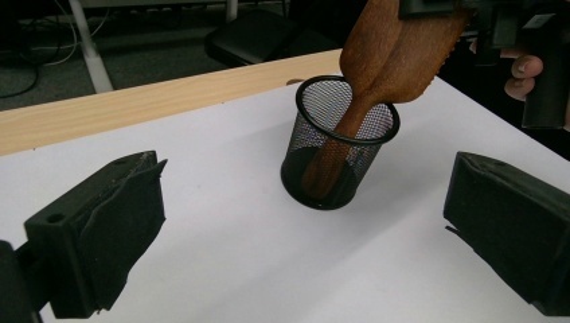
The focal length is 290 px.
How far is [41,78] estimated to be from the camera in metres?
1.28

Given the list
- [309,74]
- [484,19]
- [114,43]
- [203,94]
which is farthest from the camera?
[114,43]

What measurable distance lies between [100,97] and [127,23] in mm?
1701

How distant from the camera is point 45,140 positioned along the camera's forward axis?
312 mm

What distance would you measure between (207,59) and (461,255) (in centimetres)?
160.9

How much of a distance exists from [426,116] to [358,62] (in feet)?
0.77

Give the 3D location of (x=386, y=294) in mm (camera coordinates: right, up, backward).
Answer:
(85, -111, -244)

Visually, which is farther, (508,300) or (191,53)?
(191,53)

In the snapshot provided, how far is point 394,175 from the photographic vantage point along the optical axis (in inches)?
13.40

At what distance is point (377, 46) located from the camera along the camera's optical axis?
0.815ft

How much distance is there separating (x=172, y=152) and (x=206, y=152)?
34mm

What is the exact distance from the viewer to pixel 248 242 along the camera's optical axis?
0.25m

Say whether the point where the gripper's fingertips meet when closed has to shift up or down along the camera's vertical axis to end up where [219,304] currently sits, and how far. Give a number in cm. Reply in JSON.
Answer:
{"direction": "down", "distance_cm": 10.4}

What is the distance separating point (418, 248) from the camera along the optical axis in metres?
0.28

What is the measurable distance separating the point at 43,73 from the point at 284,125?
148.0 centimetres

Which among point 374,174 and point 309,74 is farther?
point 309,74

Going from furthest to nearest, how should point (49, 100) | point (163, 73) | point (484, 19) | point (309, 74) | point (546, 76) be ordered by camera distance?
point (163, 73), point (49, 100), point (309, 74), point (484, 19), point (546, 76)

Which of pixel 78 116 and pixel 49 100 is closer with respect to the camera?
pixel 78 116

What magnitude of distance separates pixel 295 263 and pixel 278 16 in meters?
1.05

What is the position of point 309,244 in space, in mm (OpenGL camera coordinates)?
(22, -74, -263)

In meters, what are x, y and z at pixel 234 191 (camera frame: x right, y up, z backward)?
(-0.049, -0.029, -0.286)

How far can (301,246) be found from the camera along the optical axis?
25.9 cm

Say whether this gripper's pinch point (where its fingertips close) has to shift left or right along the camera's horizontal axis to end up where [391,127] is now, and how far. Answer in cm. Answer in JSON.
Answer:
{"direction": "right", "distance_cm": 7.8}

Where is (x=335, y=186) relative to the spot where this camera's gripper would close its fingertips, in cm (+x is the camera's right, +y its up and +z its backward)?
(3.6, -2.0, -15.2)

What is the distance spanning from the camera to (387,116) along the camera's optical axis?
257 mm

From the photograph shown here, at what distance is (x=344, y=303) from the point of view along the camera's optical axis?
0.23m

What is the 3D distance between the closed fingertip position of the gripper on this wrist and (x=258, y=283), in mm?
156
